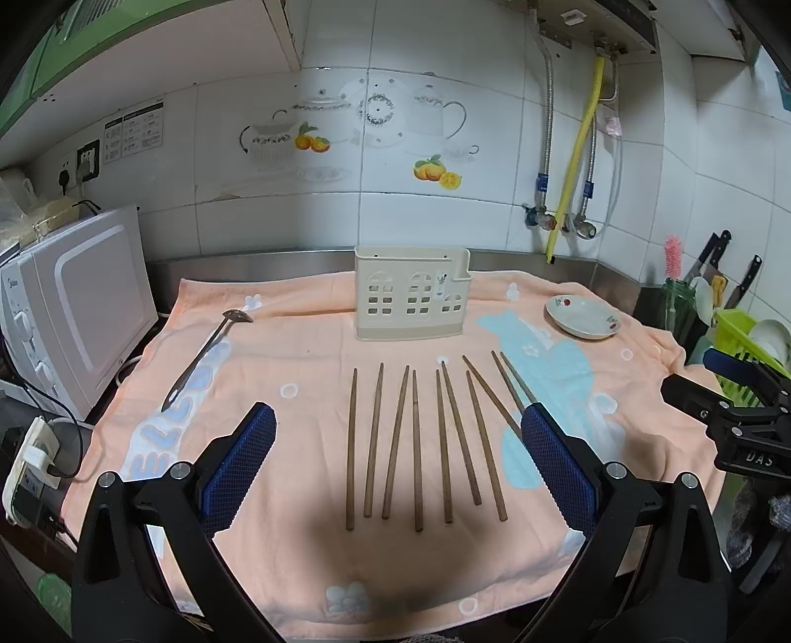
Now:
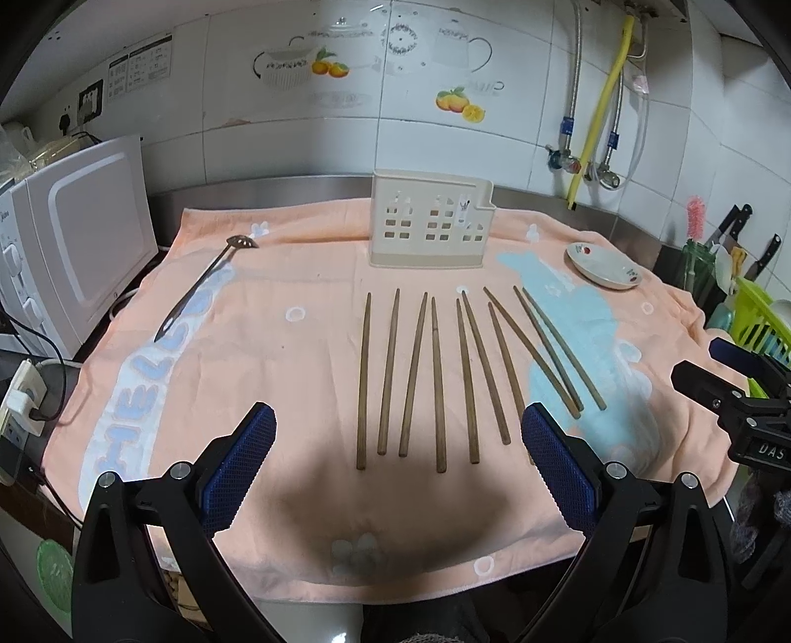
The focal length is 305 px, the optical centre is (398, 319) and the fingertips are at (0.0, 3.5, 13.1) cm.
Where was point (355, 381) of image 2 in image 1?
[343, 454]
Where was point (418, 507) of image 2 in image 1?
[400, 559]
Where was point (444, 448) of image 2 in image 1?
[422, 510]
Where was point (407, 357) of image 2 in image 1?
[389, 431]
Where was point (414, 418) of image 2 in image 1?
[395, 485]
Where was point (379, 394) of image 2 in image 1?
[364, 465]
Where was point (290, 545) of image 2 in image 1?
[292, 589]
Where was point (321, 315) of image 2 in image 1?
[311, 392]
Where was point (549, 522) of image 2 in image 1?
[529, 565]
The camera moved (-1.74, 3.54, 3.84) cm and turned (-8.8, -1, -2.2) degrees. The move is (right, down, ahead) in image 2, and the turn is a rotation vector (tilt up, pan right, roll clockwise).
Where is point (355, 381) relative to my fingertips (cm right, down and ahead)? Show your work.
Match in image 1: (343, 454)
Lens distortion: too large to triangulate
Estimated depth ≈ 28.0 cm
Right of the camera = (x - centre x) * depth / focal length = (355 - 398) * 28.0 / 305 = -3.9 cm
Down from the camera = (y - centre y) * depth / focal length = (381 - 319) * 28.0 / 305 = 5.7 cm
Offset = (right, down, depth) - fingertips = (-3.9, 5.7, 28.0) - (0.0, 3.5, 13.1) = (-3.9, 2.2, 14.9) cm
Between the fingers? no
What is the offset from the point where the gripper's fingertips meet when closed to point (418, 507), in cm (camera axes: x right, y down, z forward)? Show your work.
Match in image 1: (400, 559)
Lens distortion: too large to triangulate
Estimated depth ≈ 18.8 cm
Right of the camera ≈ 1.4 cm
Down from the camera ≈ 13.4 cm
Offset = (right, down, depth) - fingertips = (1.4, 13.4, 18.8) - (0.0, 3.5, 13.1) = (1.4, 9.9, 5.7) cm
Between the fingers? no
